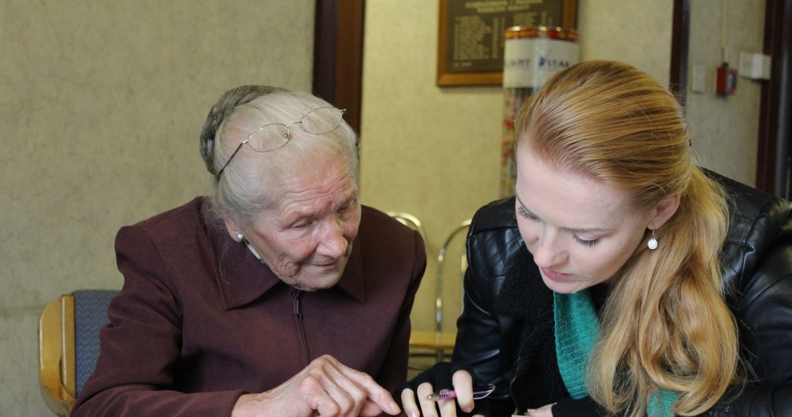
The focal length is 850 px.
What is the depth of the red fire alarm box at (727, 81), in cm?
481.2
